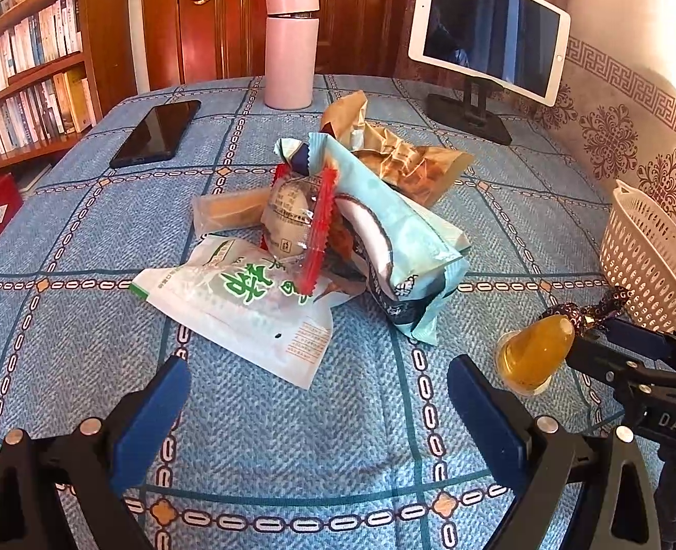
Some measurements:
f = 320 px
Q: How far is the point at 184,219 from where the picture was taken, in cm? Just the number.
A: 21.3
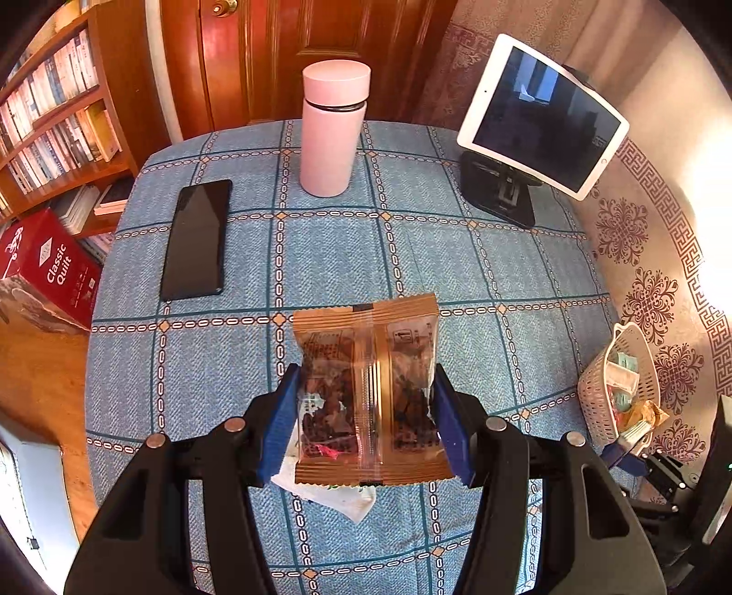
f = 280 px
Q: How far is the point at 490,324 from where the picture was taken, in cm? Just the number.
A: 29.9
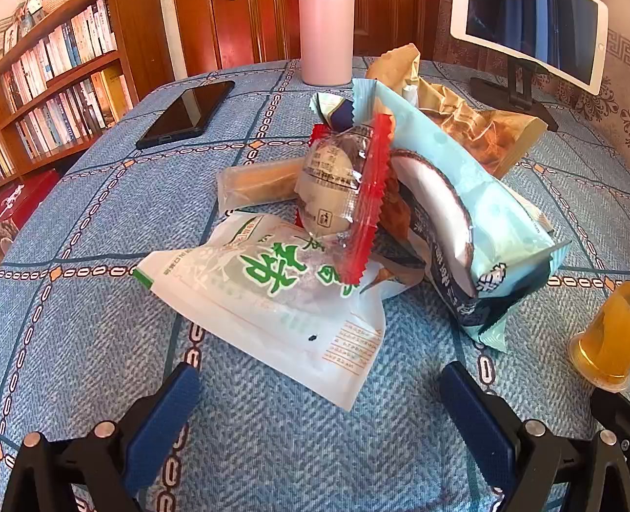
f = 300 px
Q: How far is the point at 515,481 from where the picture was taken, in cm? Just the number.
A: 4.6
